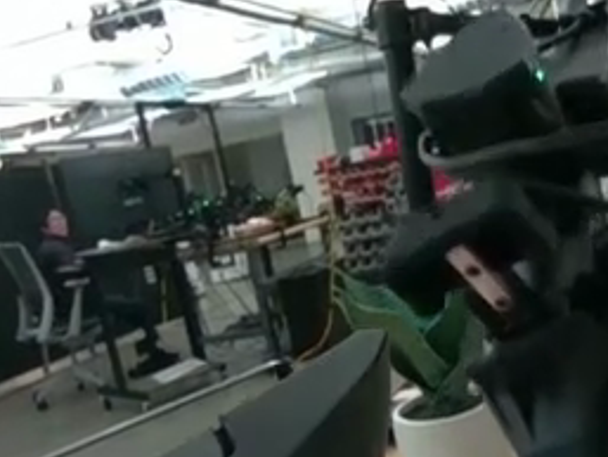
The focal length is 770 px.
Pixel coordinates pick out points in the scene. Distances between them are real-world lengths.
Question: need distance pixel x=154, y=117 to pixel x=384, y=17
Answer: That's roughly 4.70 m.

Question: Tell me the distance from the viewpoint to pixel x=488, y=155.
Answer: Roughly 0.32 m.

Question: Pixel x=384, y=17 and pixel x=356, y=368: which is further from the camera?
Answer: Looks like pixel x=384, y=17.

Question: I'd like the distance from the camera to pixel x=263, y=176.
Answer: I'd say 5.63 m.

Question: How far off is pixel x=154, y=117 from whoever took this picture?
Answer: 5.72 m.

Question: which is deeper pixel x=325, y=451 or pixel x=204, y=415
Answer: Pixel x=204, y=415 is the more distant one.

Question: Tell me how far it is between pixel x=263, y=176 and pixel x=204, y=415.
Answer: I'd say 2.07 m.

